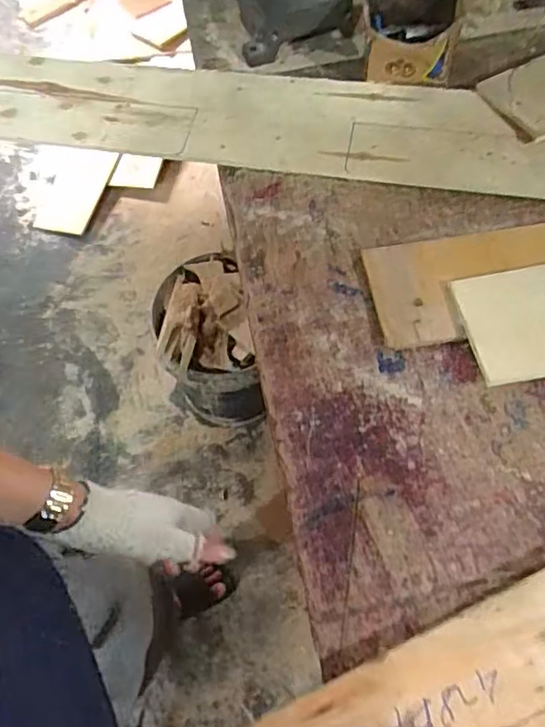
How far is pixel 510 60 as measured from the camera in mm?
788

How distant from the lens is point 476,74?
30.06 inches

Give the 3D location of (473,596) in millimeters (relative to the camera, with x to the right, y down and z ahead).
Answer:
(174, 203, 542)

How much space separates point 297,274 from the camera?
69.9 centimetres

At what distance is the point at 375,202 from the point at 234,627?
0.89 m

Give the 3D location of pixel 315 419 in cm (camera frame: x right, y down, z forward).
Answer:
(4.3, 5.7, 62.2)

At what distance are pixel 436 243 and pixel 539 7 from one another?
391 mm

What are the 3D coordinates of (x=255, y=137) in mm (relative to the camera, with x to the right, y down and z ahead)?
(-22, -282, 755)

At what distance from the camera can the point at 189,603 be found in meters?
1.22

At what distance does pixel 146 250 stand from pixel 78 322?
25.3 centimetres

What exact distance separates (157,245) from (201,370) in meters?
0.55

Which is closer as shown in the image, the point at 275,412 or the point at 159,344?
the point at 275,412

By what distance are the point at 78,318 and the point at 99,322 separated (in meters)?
0.06

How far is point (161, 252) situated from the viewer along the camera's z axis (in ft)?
5.01

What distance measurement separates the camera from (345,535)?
57.1cm

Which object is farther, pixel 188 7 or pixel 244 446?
pixel 244 446

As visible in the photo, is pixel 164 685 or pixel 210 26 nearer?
pixel 210 26

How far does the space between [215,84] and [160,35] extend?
42.34 inches

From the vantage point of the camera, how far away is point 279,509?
129.1cm

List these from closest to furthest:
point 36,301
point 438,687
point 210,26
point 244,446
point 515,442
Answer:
point 438,687
point 515,442
point 210,26
point 244,446
point 36,301

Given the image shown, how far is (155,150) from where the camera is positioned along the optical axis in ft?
2.52

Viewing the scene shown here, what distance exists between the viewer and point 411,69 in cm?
75.1

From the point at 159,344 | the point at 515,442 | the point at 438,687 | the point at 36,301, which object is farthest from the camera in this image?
the point at 36,301
